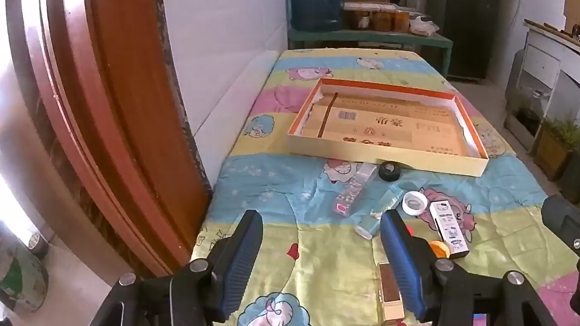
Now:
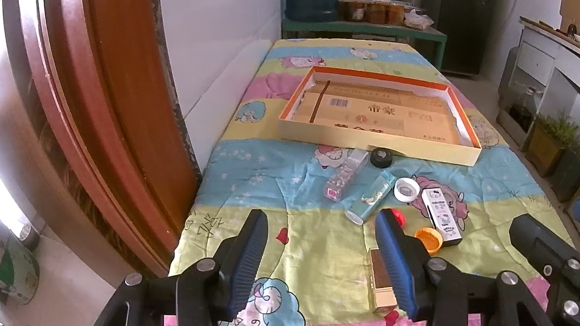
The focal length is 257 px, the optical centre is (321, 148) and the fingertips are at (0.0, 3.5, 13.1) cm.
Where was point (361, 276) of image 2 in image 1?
[370, 290]
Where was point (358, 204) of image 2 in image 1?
[367, 219]
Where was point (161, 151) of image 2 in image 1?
[172, 170]
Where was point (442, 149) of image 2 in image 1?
[450, 160]
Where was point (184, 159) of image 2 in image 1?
[194, 176]
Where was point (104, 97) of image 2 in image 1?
[113, 118]
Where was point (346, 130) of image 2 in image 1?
[355, 143]
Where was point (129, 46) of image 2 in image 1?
[136, 68]
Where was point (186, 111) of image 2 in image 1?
[196, 129]
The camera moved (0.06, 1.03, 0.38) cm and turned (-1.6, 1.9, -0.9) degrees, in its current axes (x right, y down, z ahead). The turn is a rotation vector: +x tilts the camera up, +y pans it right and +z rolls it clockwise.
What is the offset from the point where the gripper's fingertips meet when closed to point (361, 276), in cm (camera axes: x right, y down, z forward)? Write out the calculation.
Match in image 1: (370, 290)
Lens distortion: too large to triangulate
Depth ≈ 21.4 cm
Right of the camera ≈ 3.7 cm
Down from the camera ≈ 11.8 cm
Offset = (right, down, depth) - fingertips = (3.7, 11.8, 21.4) - (0.0, 3.5, 13.1) = (3.7, 8.3, 8.3) cm
Between the fingers? no
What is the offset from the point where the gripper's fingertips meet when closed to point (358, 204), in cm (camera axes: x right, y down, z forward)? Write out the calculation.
Match in image 1: (367, 219)
Lens distortion: small
Without the rotation = (367, 219) rotated by (1.6, -1.9, 0.9) degrees = (357, 212)
Disparity in y = 212 - 204 = 8 px, too small to triangulate
Depth ≈ 26.9 cm
Right of the camera ≈ 3.9 cm
Down from the camera ≈ 6.1 cm
Offset = (right, down, depth) - fingertips = (3.9, 6.1, 26.9) - (0.0, 3.5, 13.1) = (3.9, 2.6, 13.8) cm
Between the fingers? no
